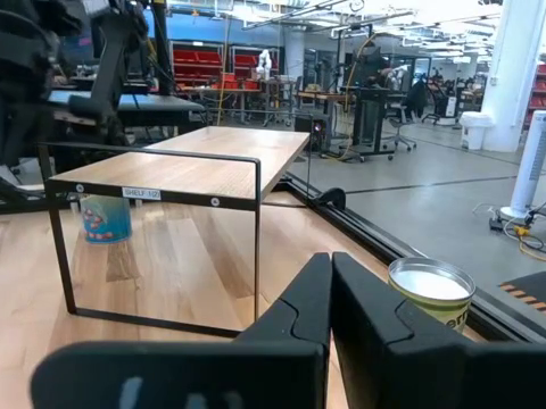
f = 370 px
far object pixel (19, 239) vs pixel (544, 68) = Pixel (544, 68)
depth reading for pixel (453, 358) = 4 cm
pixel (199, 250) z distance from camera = 54 cm
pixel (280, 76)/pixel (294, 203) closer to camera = Pixel (294, 203)
